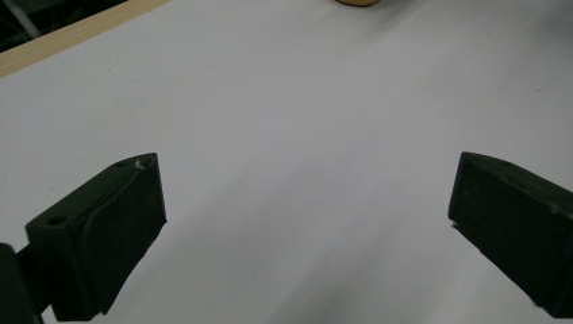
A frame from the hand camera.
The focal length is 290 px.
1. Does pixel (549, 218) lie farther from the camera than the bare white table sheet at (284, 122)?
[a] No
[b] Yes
[a]
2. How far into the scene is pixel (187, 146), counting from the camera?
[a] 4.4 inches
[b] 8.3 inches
[b]
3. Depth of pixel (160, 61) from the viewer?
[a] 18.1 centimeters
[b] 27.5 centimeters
[b]
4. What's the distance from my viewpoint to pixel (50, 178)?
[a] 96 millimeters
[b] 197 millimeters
[b]
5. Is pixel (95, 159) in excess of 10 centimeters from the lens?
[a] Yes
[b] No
[a]
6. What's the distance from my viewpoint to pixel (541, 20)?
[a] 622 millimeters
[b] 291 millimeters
[b]
